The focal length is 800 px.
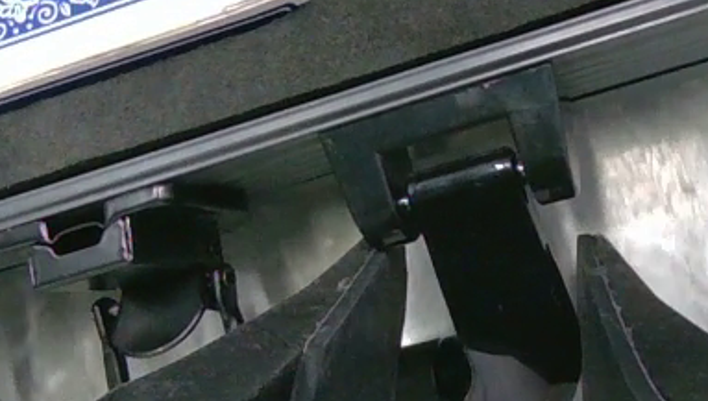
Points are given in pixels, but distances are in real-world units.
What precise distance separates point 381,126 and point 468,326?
38mm

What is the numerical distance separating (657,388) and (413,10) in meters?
0.06

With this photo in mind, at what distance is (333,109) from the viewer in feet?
0.40

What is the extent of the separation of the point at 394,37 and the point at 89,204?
0.183ft

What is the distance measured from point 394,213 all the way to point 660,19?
50 millimetres

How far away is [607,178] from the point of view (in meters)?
0.16

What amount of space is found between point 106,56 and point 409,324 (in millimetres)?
72

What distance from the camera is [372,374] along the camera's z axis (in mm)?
118

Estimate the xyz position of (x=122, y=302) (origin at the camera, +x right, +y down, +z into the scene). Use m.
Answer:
(-0.039, 0.018, 0.153)

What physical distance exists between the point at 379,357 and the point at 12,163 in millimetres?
65

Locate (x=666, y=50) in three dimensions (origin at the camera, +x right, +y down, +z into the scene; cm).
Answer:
(4.8, -2.3, 11.7)

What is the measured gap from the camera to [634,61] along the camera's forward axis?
0.12m

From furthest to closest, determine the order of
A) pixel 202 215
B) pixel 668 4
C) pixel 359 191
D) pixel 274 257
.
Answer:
pixel 274 257 > pixel 202 215 > pixel 359 191 > pixel 668 4

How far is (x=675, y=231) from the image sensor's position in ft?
0.49

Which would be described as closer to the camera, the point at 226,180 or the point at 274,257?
the point at 226,180

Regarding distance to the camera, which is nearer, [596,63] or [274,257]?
[596,63]

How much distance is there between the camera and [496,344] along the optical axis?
0.14 meters

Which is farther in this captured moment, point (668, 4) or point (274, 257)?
point (274, 257)

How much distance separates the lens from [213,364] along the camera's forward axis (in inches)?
3.57

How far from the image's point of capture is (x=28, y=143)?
5.38 inches

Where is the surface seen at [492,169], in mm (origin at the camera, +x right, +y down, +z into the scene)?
(21, -5, 120)

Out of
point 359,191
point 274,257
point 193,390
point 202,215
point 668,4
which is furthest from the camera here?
point 274,257

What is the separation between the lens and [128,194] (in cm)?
13.5
